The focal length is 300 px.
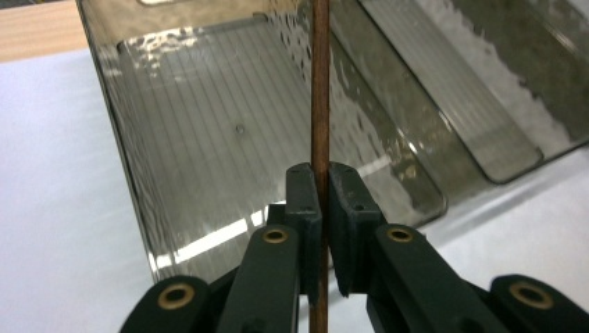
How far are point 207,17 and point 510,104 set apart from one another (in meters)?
0.314

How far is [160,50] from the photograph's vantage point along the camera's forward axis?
10.97 inches

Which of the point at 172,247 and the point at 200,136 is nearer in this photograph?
the point at 172,247

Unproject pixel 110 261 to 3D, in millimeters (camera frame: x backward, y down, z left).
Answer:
(-202, 64, 124)

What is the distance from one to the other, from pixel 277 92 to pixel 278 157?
2.62 inches

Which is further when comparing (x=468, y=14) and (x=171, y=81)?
(x=468, y=14)

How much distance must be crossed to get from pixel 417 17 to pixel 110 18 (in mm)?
319

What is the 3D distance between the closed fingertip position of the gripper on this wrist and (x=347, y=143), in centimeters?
15.0

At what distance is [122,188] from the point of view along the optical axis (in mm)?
224

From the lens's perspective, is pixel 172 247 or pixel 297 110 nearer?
pixel 172 247

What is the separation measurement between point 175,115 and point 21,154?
0.114m

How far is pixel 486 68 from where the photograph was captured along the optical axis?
1.017ft

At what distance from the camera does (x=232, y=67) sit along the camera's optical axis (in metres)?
0.281

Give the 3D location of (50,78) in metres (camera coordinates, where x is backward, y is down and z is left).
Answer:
(-0.256, -0.076, 0.209)

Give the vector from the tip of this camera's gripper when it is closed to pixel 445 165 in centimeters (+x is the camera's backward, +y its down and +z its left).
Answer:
(-9.1, -0.8, -9.3)

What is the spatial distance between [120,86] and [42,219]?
0.115 metres

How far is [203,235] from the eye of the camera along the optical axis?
0.215 meters

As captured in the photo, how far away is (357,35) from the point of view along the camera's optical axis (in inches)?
9.61

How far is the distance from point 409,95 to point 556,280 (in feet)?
0.630

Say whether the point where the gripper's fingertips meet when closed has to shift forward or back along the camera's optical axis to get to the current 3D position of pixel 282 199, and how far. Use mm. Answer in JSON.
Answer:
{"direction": "forward", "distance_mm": 120}

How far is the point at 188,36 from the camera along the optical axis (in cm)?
29.0

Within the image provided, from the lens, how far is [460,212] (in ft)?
0.828

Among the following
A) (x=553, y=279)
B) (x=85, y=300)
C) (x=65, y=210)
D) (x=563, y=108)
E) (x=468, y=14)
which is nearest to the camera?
(x=85, y=300)

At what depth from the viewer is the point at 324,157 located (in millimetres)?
90

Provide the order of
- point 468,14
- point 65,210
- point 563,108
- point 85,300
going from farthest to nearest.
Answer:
1. point 468,14
2. point 563,108
3. point 65,210
4. point 85,300

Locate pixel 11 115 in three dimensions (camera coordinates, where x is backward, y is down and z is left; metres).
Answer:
(-0.237, -0.040, 0.224)

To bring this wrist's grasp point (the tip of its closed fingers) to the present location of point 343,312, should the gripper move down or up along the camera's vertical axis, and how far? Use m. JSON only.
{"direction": "down", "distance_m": 0.094}
